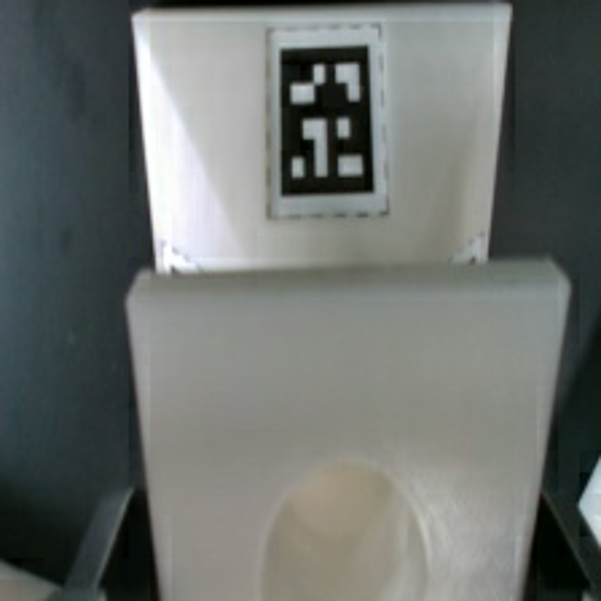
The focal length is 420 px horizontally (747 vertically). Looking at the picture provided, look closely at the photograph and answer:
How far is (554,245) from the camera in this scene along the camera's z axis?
0.398ft

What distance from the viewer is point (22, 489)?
5.27 inches

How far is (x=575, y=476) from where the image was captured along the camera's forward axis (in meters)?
0.140

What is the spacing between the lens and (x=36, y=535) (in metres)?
0.138

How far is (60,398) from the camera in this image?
12.7 cm

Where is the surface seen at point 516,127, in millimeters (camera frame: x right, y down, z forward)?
(56, -25, 113)

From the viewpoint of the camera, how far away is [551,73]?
0.110 m

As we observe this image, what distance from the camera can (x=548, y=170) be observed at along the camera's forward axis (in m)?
0.116

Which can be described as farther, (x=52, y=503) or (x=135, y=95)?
(x=52, y=503)

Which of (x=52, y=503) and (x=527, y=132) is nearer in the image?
(x=527, y=132)

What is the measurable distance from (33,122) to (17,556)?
0.274 feet

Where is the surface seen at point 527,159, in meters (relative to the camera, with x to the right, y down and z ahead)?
(0.060, -0.021, 0.115)

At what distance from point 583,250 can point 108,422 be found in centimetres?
14.3

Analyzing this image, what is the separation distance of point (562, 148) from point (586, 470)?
0.064m

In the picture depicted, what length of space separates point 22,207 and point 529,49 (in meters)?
0.135

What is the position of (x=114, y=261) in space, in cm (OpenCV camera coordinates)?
(-5.3, -0.5, 11.8)

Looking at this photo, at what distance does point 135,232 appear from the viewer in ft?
0.382

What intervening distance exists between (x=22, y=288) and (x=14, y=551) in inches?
2.17

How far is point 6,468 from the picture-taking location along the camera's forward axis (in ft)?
0.433

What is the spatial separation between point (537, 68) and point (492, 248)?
29mm
